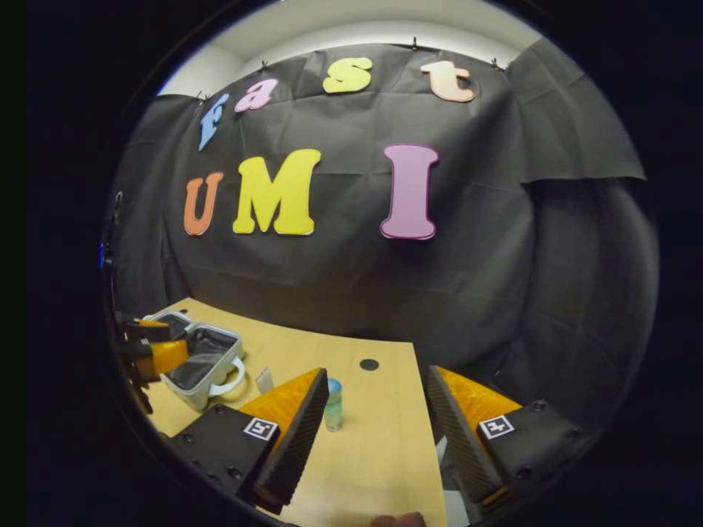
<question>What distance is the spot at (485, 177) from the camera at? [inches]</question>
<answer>About 23.8 inches from the camera.</answer>
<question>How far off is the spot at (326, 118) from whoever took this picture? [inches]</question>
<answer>The depth is 25.9 inches.</answer>
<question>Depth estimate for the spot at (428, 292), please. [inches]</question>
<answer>27.4 inches, roughly.</answer>
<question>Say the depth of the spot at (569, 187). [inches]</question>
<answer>Roughly 17.8 inches.</answer>
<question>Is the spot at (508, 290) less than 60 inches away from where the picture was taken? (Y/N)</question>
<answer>Y.</answer>
